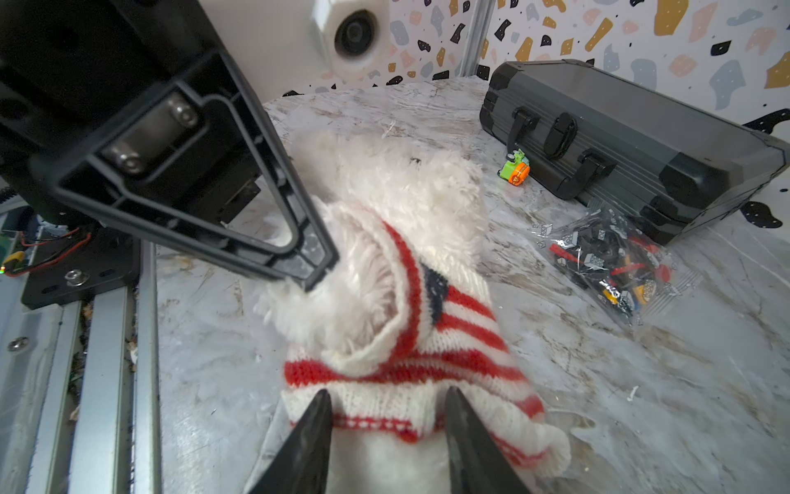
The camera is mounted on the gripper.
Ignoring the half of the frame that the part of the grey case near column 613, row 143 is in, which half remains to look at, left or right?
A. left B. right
A
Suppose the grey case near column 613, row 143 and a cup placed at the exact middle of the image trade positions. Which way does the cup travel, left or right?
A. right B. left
A
